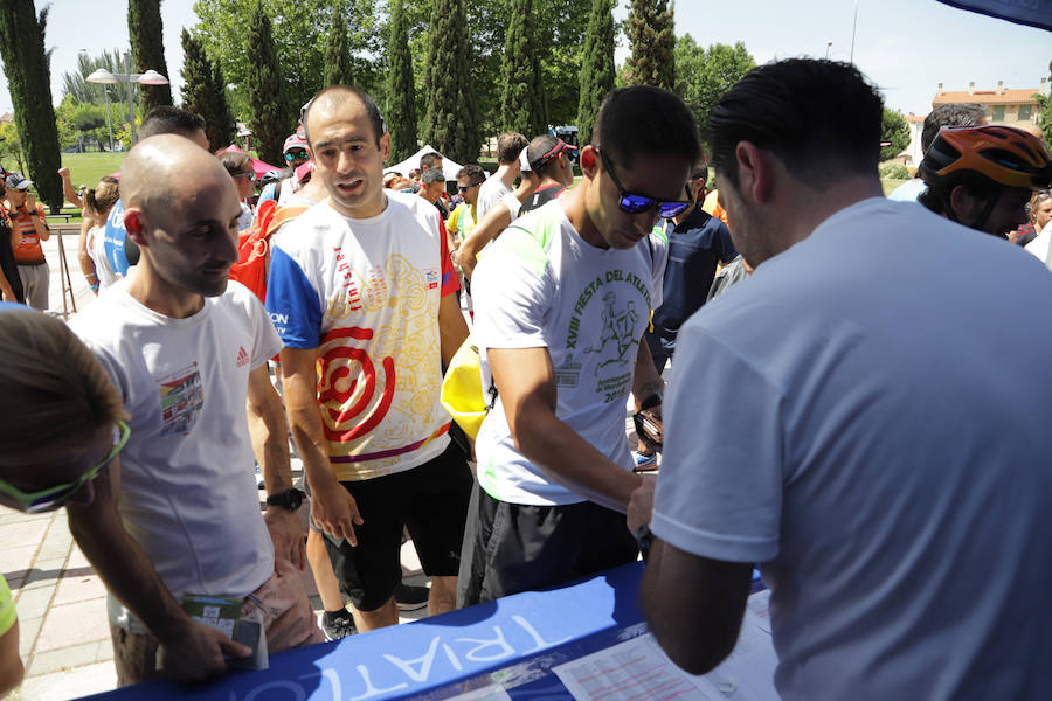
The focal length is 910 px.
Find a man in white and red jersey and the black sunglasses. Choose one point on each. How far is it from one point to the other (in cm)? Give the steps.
Man in white and red jersey: pixel (369, 361), depth ≈ 199.9 cm
Black sunglasses: pixel (642, 200), depth ≈ 151.8 cm
Difference in the image plane ≈ 60.2 cm
Depth difference = 199.9 − 151.8 = 48.1 cm
Straight-line distance = √(difference in the image plane² + depth difference²) = √(60.2² + 48.1²) = 77.1 cm
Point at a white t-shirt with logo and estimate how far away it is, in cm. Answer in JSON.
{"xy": [187, 434], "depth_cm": 144.4}
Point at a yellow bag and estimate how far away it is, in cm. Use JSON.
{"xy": [466, 389], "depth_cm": 184.9}
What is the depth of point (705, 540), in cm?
89.9
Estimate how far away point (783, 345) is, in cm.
87.3
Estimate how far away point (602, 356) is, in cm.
163.0
